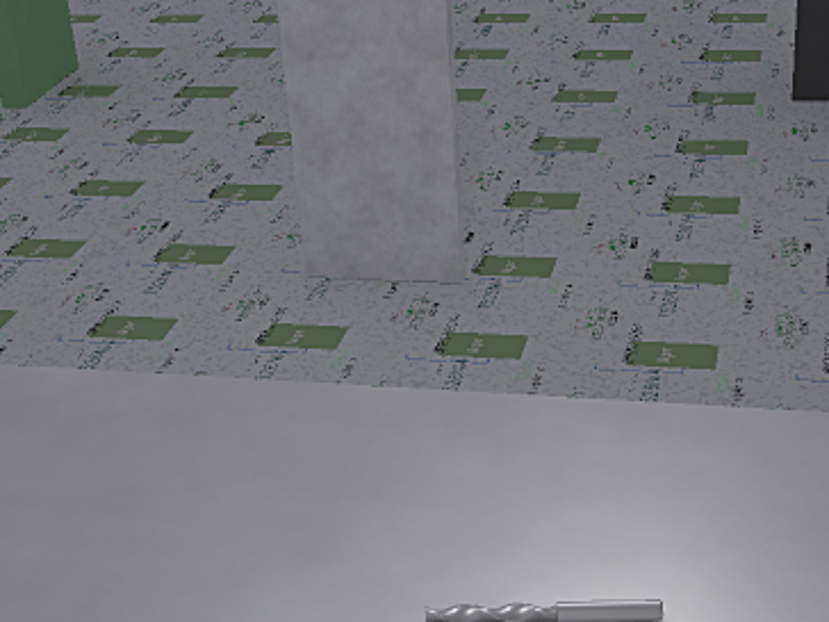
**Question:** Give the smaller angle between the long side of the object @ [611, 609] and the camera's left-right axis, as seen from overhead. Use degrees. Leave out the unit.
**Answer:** 3

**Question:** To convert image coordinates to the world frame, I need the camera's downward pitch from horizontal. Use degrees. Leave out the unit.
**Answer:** 26

